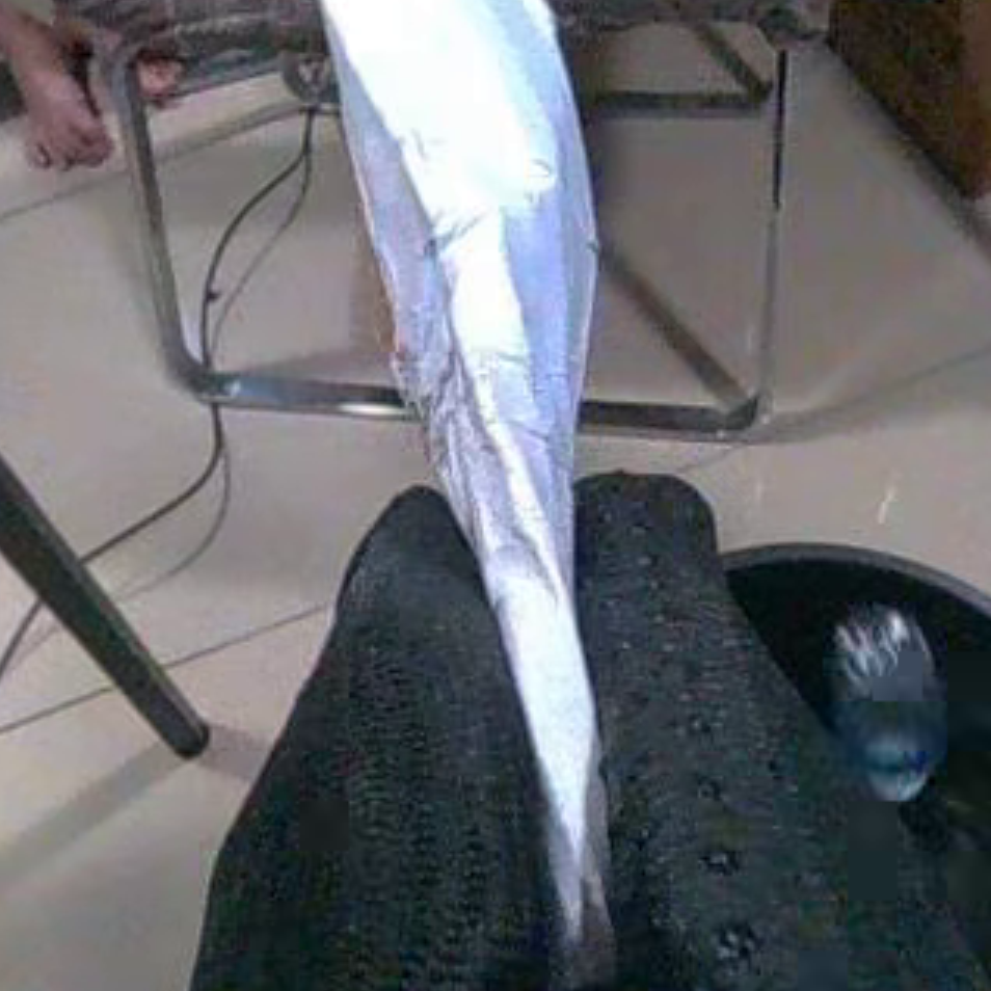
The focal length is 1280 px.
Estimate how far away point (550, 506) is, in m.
0.07
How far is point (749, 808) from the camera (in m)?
0.06
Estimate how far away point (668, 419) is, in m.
0.91
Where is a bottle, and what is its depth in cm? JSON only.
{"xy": [886, 699], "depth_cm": 57.6}
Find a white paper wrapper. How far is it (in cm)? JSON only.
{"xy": [444, 32], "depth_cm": 9.6}
